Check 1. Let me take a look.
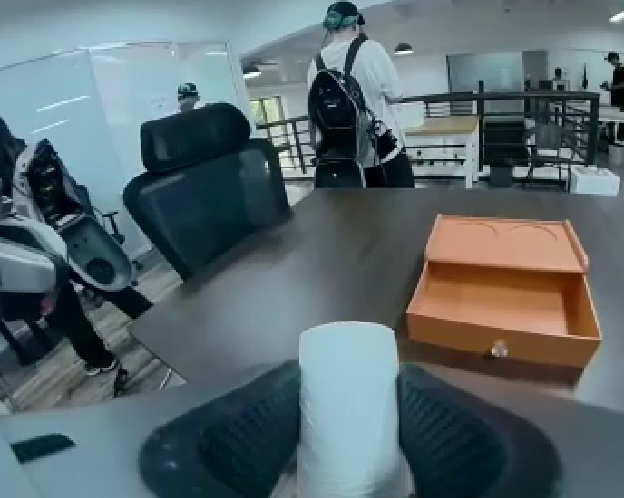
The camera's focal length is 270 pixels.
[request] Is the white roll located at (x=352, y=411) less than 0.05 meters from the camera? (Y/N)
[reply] N.
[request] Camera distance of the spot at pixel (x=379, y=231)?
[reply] The estimated depth of the spot at pixel (x=379, y=231) from the camera is 0.67 meters.
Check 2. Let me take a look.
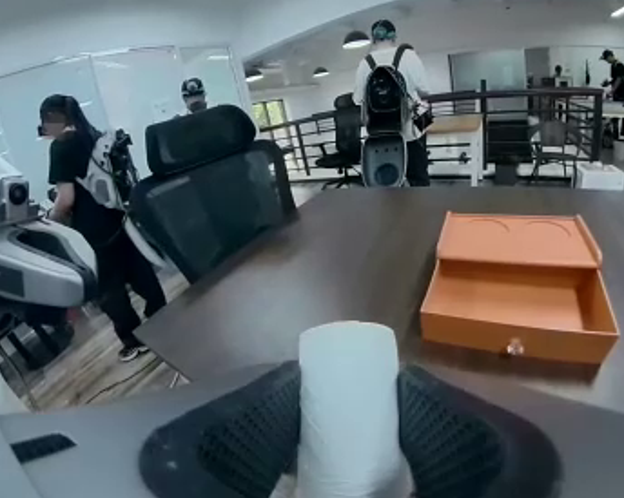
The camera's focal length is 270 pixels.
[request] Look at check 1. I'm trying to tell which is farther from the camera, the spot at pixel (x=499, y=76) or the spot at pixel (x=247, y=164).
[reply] Of the pair the spot at pixel (x=499, y=76) and the spot at pixel (x=247, y=164), the one farther out is the spot at pixel (x=499, y=76).
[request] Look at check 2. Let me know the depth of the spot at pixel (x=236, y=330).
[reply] The spot at pixel (x=236, y=330) sits 0.48 meters from the camera.
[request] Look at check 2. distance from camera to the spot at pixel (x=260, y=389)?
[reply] The distance from the camera to the spot at pixel (x=260, y=389) comes out to 0.09 meters.
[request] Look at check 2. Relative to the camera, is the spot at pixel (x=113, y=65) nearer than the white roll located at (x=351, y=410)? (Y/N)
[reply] N.
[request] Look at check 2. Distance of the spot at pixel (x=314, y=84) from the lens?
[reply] In camera coordinates, the spot at pixel (x=314, y=84) has a depth of 4.44 meters.
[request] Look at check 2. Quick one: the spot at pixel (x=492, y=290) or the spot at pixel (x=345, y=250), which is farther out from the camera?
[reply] Of the spot at pixel (x=345, y=250) and the spot at pixel (x=492, y=290), the more remote from the camera is the spot at pixel (x=345, y=250).
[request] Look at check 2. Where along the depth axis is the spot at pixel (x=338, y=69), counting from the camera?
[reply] By my estimate, the spot at pixel (x=338, y=69) is 4.27 meters from the camera.
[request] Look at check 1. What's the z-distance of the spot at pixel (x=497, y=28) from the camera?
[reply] Relative to the camera, the spot at pixel (x=497, y=28) sits at a depth of 3.10 meters.
